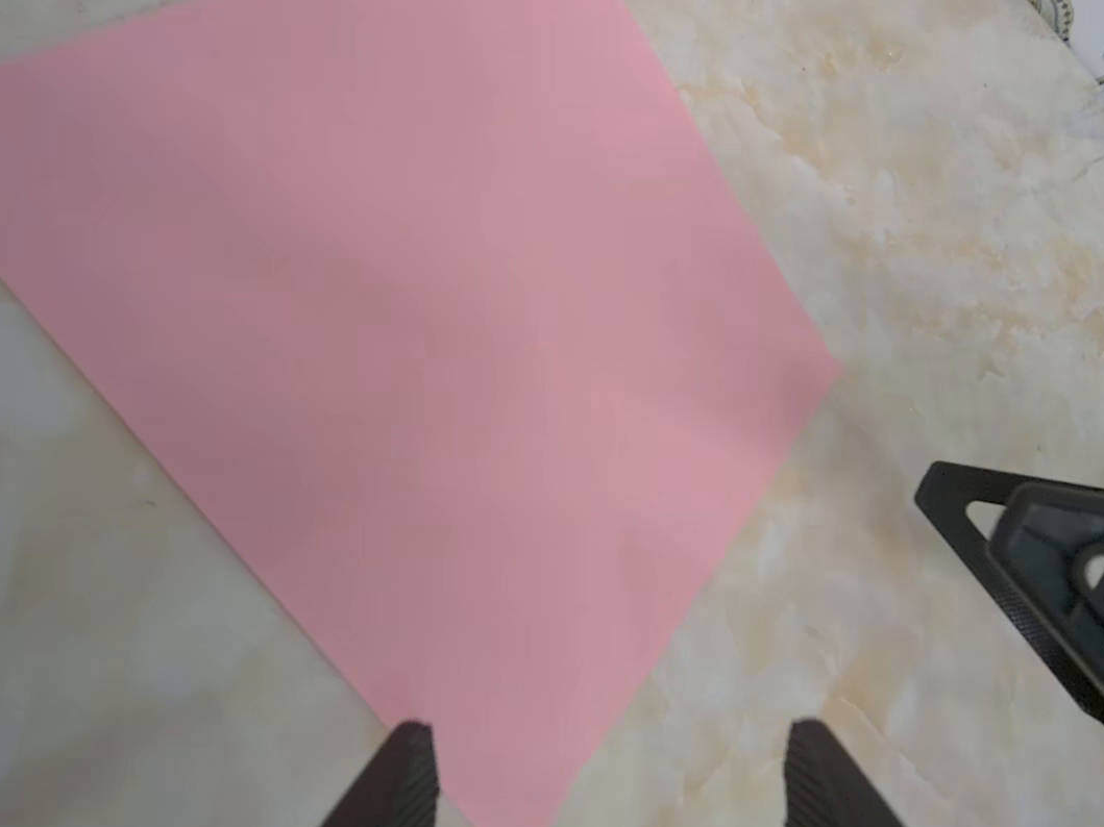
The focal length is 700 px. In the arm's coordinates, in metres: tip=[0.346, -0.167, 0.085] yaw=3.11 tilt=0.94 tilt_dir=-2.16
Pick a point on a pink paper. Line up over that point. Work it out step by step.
Pink paper: at (349, 203)
Going straight down, the gripper lands at: (414, 696)
Gap right in the picture ~ -0.025 m
Gap up in the picture ~ 0.105 m
Picture right, in the arm's axes = (cos(yaw), sin(yaw)) = (cos(3.11), sin(3.11)) = (-1.000, 0.032)
Picture up, in the arm's axes = (-sin(yaw), cos(yaw)) = (-0.032, -1.000)
Move = gap right * picture right + gap up * picture up = -0.025 * (-1.000, 0.032) + 0.105 * (-0.032, -1.000) = (0.022, -0.106) m
Goal = tip + move = (0.346, -0.167) + (0.022, -0.106) = (0.368, -0.273) m
Distance to move = sqrt(0.022**2 + (-0.106)**2) = 0.108 m
Lined up already (within 0.02 m)? 0.108 >= 0.02, so no
